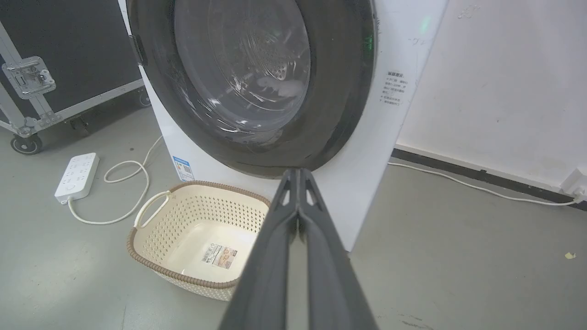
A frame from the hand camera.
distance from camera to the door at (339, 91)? 31.4 cm, roughly.
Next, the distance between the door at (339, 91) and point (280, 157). Best guess: 17.8 cm.
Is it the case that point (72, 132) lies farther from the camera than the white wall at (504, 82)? yes
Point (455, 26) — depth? I'd estimate 65.6 cm.
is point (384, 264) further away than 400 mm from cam yes
